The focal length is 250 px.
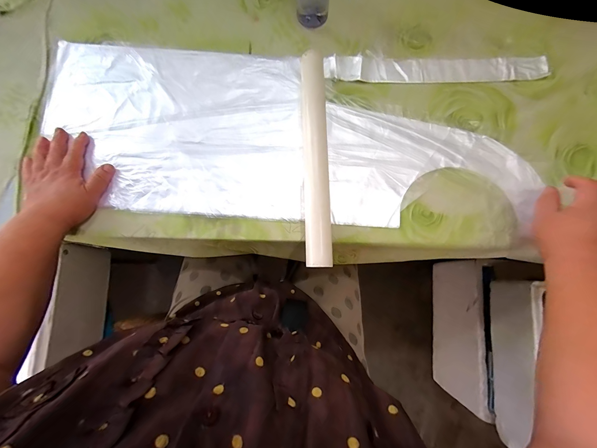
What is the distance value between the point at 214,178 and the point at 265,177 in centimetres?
8.5

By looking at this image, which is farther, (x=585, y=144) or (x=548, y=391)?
(x=585, y=144)

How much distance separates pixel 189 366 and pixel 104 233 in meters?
0.320

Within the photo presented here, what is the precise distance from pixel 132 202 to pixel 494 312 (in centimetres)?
91.3

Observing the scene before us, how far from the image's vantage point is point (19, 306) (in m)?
0.303

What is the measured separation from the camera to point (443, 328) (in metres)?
0.915

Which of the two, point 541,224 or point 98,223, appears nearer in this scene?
point 541,224

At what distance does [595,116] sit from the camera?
1.409 ft

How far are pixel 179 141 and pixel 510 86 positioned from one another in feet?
1.939

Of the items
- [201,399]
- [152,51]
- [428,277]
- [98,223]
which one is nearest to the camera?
[201,399]

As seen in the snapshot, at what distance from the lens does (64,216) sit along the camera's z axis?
1.210ft

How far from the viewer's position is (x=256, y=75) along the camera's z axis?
0.457 meters

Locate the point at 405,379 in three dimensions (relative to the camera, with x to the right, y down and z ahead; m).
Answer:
(0.405, 0.590, 0.955)

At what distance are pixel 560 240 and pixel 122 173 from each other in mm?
641

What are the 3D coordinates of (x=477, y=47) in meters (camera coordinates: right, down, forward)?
(0.329, -0.323, 0.462)

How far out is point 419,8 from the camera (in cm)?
48.1

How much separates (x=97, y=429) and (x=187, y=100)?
459 mm

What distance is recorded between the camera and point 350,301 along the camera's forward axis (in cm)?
47.9

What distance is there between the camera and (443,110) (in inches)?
17.45

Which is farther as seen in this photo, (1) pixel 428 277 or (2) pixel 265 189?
(1) pixel 428 277

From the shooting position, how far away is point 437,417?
911 mm

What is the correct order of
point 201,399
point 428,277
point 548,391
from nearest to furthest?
point 201,399 → point 548,391 → point 428,277

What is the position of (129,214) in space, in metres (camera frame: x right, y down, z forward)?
(-0.277, -0.015, 0.413)
